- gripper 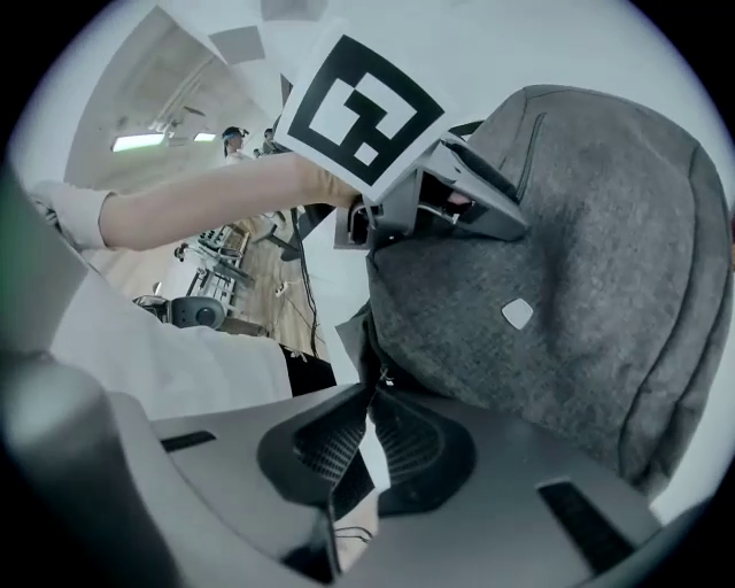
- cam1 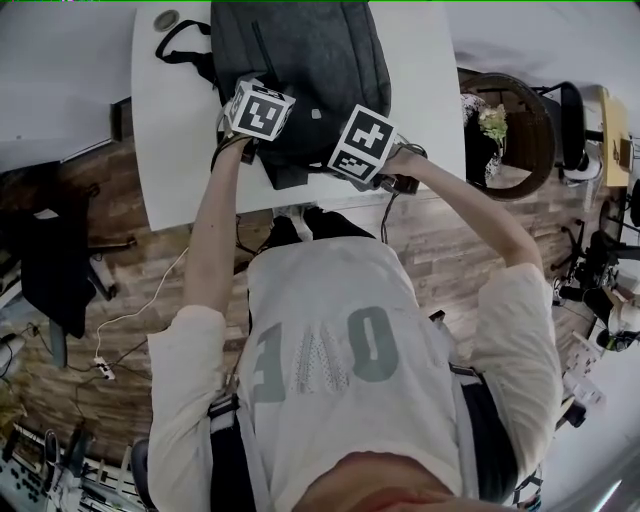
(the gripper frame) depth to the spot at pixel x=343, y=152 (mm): 72
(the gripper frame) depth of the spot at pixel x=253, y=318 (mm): 2335
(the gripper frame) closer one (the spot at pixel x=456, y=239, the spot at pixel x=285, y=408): spot at pixel x=285, y=408
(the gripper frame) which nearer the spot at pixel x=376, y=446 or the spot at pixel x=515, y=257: spot at pixel x=515, y=257
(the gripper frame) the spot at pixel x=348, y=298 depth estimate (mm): 248
